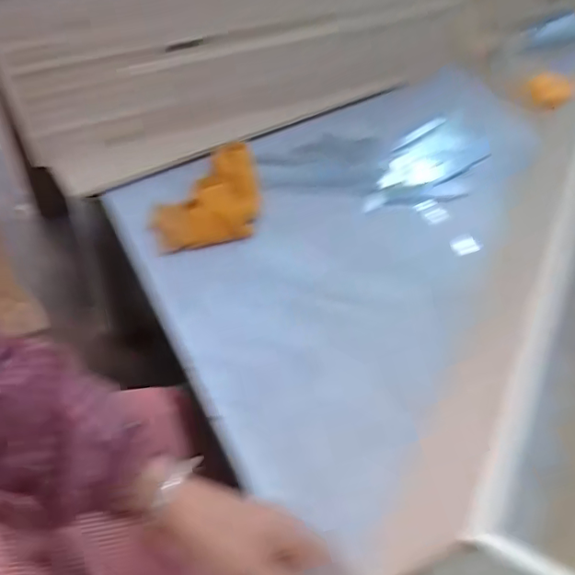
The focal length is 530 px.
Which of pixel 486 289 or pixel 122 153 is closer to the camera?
pixel 486 289

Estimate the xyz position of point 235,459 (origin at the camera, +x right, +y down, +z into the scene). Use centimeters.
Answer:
(-4.8, 15.8, 46.9)

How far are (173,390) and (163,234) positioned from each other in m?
0.188

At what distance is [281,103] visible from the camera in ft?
2.496

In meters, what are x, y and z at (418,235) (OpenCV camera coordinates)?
(0.150, -0.058, 0.641)

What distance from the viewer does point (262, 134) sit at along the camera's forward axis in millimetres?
726

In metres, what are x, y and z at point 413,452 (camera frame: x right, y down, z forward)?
(0.112, 0.149, 0.475)

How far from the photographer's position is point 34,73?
1.815ft

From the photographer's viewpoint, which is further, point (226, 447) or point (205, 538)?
point (226, 447)

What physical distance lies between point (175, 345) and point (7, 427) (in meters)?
0.223

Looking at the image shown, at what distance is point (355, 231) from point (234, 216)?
0.144 meters

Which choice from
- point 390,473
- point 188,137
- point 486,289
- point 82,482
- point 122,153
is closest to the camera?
point 82,482

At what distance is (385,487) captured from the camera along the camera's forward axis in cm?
46.4

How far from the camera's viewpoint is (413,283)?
0.595 m

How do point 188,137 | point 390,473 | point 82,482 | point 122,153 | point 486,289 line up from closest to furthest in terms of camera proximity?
point 82,482 < point 390,473 < point 486,289 < point 122,153 < point 188,137

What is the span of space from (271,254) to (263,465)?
0.781 ft

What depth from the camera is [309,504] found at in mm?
460

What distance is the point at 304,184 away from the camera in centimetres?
69.1

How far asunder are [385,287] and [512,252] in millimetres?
136

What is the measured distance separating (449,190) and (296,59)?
0.854 ft

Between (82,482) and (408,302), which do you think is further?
(408,302)

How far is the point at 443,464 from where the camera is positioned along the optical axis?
0.466 meters

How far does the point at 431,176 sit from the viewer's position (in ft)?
2.410
